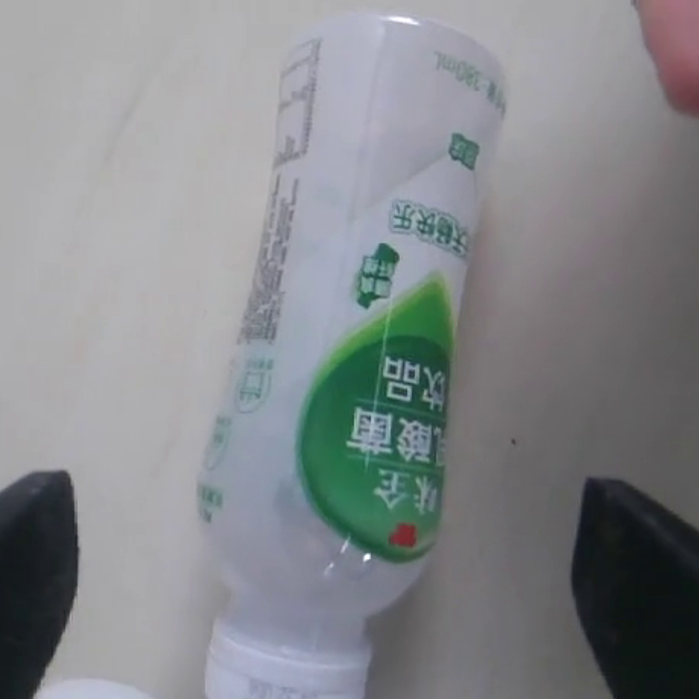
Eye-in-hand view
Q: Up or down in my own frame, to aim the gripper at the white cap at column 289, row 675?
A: down
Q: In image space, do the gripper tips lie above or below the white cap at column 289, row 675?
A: above
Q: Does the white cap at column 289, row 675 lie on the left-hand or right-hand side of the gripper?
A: left
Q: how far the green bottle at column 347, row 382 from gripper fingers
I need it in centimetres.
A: 5.7
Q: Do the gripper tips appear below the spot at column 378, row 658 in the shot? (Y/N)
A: N
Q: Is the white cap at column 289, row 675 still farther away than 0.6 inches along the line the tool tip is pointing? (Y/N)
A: Y
